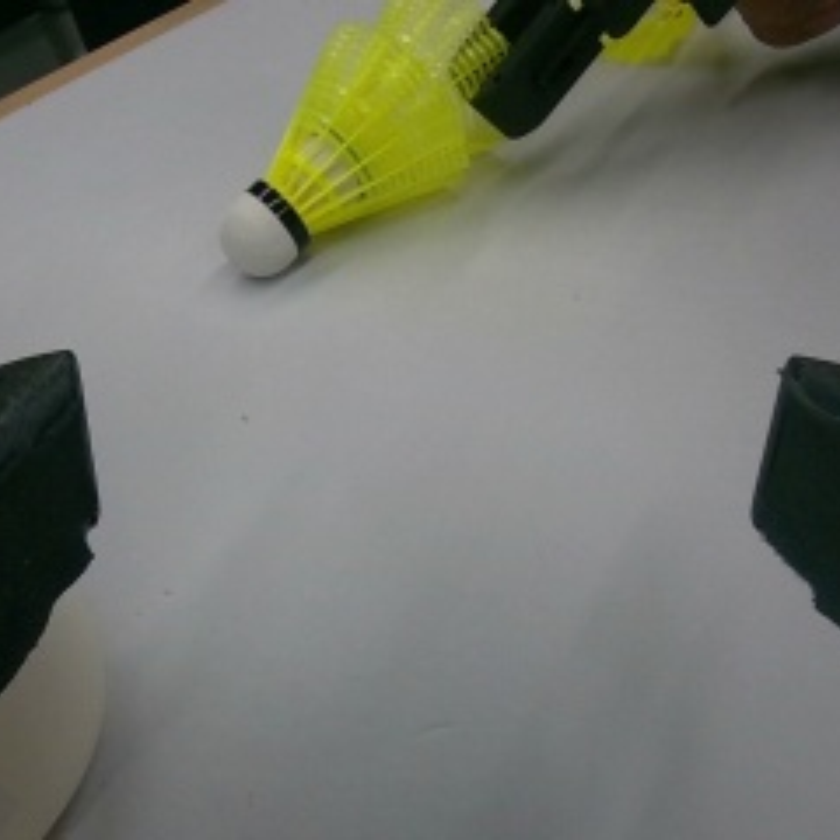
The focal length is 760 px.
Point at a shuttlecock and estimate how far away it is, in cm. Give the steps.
Pixel: (383, 141)
Edges: (319, 65), (391, 205)
Size in the image = √((391 - 319)² + (205 - 65)²) = 157 px
True size ≈ 5.2 cm
Depth = focal length × true size / size in the image = 760 × 5.2 / 157 = 25.2 cm
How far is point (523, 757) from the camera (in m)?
0.133
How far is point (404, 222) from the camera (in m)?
0.267
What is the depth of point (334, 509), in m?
0.180
